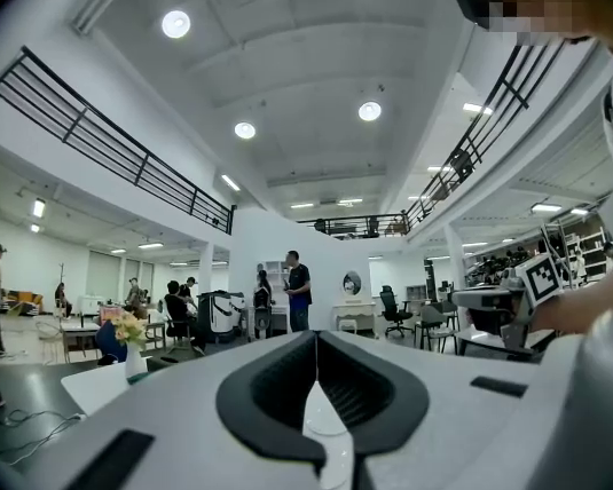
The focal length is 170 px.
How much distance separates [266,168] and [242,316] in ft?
19.547

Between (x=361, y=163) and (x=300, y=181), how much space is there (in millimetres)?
2913

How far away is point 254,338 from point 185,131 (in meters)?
5.511

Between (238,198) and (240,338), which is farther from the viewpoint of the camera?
(238,198)

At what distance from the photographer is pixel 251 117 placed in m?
4.542

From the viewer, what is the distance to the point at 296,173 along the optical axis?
7.453 m

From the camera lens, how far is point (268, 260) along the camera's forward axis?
4.698 metres

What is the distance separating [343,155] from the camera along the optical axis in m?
6.325

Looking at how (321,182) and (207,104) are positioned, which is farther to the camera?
(321,182)

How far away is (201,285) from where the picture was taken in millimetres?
3957

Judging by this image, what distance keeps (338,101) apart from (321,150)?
6.926 feet

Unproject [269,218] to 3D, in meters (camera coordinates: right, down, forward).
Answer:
(-1.100, -0.808, 5.094)

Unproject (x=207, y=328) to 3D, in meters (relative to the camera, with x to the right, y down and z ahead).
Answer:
(-2.113, 1.754, 3.201)

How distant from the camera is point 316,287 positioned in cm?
439.9

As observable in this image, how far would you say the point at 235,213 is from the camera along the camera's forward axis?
539.2cm

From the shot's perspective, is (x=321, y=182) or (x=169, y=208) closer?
(x=169, y=208)

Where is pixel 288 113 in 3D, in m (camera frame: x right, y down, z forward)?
(-0.595, -4.001, 4.541)

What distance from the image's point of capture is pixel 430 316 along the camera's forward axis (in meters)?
2.183

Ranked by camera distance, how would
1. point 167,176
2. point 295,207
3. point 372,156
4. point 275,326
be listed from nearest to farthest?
point 167,176
point 275,326
point 372,156
point 295,207

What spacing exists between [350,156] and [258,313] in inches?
252.61

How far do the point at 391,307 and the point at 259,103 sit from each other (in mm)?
6606

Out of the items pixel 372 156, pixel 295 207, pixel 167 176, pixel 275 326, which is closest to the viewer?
pixel 167 176

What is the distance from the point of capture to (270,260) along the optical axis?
4.690m
